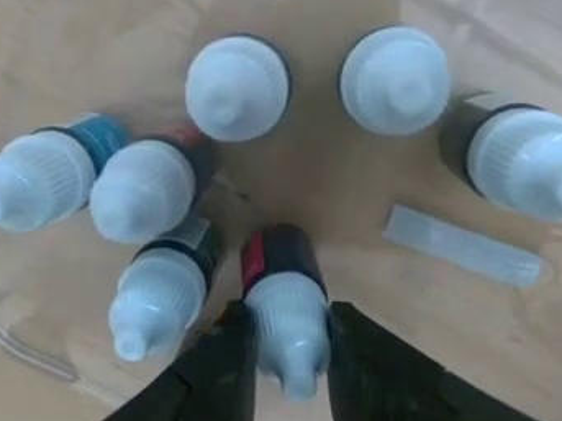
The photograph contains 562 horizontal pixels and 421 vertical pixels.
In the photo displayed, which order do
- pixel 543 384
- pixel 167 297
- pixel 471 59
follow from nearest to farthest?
1. pixel 167 297
2. pixel 471 59
3. pixel 543 384

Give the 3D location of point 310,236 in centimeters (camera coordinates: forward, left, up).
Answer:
(13.9, -0.7, -0.7)

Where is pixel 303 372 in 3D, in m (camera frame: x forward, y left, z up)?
(0.090, -0.004, -0.028)

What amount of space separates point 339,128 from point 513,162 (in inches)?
1.98

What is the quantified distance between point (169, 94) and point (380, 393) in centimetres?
8.7

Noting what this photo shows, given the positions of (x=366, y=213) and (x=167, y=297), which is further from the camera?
(x=366, y=213)

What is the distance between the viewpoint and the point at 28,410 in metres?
0.164

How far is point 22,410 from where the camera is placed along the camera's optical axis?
0.164 metres

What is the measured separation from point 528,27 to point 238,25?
0.064 metres

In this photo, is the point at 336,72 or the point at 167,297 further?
the point at 336,72

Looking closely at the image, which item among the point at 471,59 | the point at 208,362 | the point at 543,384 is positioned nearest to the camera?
the point at 208,362

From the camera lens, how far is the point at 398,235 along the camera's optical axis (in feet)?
0.452

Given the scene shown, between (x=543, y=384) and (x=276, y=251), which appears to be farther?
(x=543, y=384)

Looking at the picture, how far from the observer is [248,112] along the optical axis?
0.087 m

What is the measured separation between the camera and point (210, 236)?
0.424 ft

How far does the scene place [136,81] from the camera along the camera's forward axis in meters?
0.130

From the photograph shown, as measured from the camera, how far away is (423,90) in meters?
0.084

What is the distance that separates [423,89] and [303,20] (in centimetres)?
4.9

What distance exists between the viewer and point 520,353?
0.481 ft

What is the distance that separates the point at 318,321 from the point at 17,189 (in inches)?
2.33

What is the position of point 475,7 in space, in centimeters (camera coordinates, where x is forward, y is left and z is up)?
(12.1, -4.3, 4.4)

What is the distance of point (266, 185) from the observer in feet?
0.446

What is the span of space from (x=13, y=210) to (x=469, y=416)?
0.080 meters
